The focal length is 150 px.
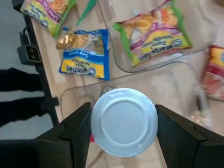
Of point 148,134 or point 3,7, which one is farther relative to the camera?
point 3,7

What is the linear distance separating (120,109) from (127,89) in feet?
0.04

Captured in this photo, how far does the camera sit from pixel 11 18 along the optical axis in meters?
1.43

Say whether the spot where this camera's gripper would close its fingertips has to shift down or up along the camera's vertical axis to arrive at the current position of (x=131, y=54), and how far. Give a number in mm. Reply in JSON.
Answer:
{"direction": "up", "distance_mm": 82}

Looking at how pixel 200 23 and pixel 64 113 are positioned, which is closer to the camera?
pixel 200 23

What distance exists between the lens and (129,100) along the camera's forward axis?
0.10 m

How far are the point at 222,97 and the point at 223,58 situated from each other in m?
0.08

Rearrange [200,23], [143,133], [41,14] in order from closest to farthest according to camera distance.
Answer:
[143,133]
[200,23]
[41,14]

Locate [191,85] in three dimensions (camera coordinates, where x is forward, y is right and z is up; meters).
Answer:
(0.345, 0.181, -0.003)

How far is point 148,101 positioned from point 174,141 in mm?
29

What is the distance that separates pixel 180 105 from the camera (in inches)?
13.79

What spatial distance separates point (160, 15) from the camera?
1.006 feet

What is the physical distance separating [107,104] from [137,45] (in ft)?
0.82

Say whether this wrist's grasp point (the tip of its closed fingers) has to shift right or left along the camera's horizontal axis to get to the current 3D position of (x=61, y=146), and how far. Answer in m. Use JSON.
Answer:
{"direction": "left", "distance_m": 0.026}

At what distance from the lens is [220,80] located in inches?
11.94

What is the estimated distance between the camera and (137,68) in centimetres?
36.8

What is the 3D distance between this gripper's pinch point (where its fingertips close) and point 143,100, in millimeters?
18

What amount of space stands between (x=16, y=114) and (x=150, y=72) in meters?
0.82

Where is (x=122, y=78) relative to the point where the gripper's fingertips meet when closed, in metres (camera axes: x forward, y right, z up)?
(0.267, 0.018, 0.032)

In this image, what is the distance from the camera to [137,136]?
0.09 meters

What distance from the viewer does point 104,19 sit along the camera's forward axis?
383mm

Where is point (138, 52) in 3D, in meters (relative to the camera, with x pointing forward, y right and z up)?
(0.318, 0.054, 0.066)

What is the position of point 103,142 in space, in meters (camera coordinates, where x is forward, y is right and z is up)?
(0.096, -0.005, -0.037)

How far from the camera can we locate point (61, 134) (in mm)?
62

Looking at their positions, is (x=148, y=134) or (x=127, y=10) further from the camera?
(x=127, y=10)

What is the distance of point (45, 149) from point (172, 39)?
315 mm

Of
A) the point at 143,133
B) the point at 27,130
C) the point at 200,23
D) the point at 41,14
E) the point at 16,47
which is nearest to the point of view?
the point at 143,133
